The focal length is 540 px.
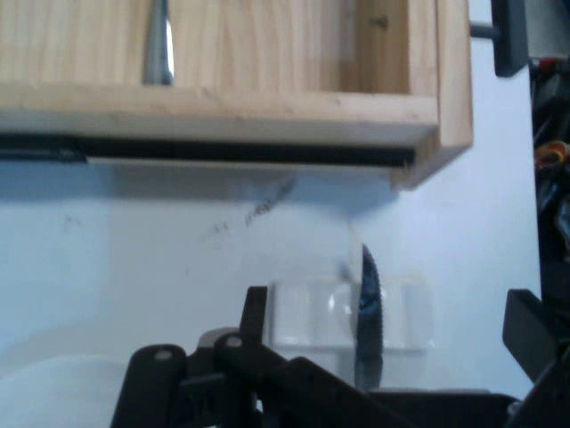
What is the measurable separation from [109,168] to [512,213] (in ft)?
0.898

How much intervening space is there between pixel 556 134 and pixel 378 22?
0.482 meters

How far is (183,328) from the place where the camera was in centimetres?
33.9

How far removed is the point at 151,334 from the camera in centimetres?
33.7

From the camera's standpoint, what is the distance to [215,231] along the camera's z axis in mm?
354

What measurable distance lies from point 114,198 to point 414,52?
0.207 metres

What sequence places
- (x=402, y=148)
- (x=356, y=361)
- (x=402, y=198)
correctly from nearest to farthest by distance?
1. (x=402, y=148)
2. (x=356, y=361)
3. (x=402, y=198)

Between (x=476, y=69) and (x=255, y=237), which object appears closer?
(x=255, y=237)

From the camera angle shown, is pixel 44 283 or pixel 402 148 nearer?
pixel 402 148

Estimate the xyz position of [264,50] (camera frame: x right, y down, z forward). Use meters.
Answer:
(-0.014, -0.110, 0.365)

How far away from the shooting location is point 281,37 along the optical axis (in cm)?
36.7

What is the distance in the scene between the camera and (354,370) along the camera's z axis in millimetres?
337

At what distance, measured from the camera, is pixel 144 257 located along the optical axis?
34.7 centimetres

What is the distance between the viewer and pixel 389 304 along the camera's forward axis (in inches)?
13.30

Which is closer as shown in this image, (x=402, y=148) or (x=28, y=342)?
(x=402, y=148)

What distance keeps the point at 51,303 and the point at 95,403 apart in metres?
0.068

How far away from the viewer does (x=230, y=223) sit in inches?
14.01

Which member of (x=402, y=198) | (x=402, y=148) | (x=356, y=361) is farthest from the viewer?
(x=402, y=198)

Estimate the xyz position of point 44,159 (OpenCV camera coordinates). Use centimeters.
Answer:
(-13.1, -3.0, 29.6)

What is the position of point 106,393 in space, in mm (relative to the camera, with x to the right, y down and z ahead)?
(-105, 106, 318)

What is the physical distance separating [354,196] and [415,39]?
0.404 feet

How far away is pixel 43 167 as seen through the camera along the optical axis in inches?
13.95

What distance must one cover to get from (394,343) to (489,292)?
0.078 meters
